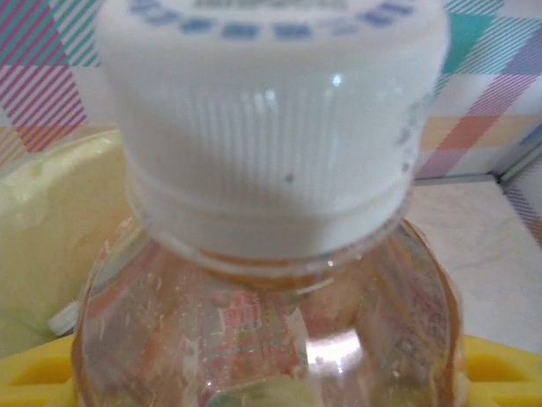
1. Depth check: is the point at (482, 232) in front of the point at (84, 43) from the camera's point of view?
No.
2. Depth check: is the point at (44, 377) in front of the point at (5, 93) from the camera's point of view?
Yes.
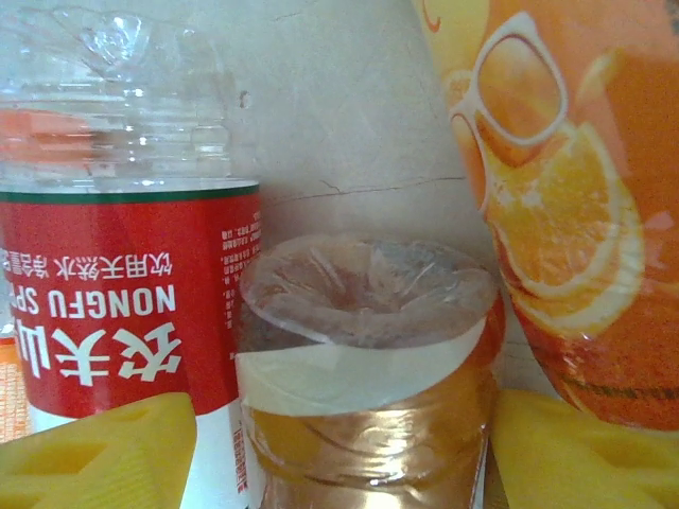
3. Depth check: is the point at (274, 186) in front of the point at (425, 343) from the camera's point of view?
No.
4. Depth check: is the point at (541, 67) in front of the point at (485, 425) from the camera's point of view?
Yes.
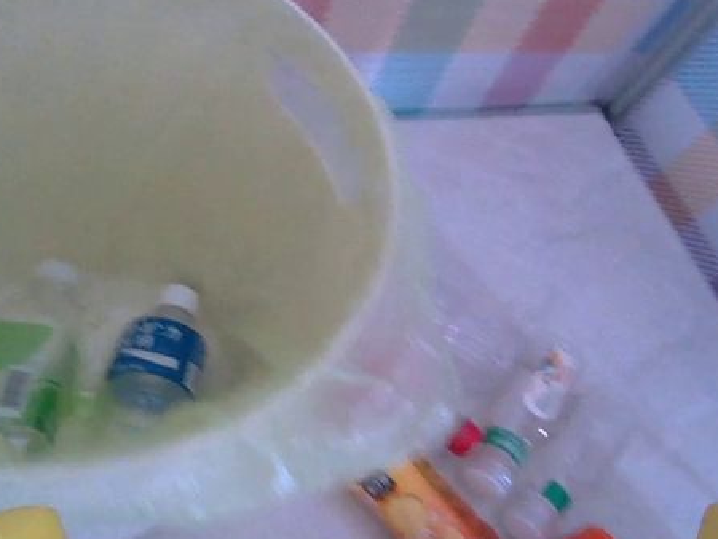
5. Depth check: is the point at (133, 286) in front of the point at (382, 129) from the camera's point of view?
No.
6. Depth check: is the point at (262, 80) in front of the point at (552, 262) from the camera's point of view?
Yes.
